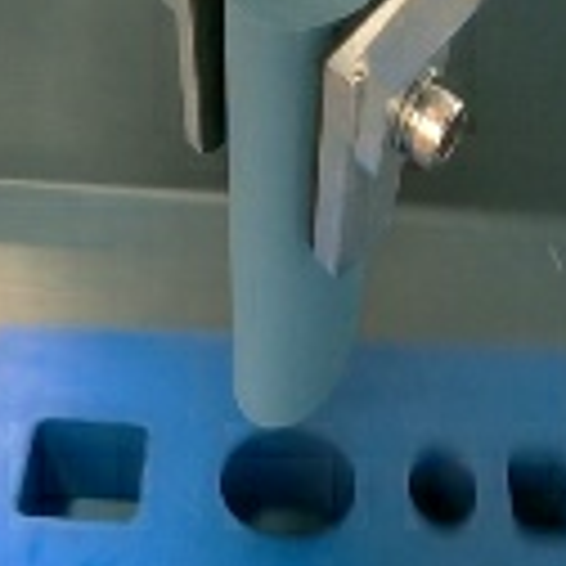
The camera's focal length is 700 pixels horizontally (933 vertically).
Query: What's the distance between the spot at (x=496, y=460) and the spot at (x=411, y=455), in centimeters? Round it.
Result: About 3 cm
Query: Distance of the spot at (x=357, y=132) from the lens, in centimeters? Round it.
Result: About 12 cm
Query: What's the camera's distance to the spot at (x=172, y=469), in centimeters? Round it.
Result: About 24 cm
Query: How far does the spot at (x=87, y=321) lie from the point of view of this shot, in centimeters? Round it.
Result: About 33 cm
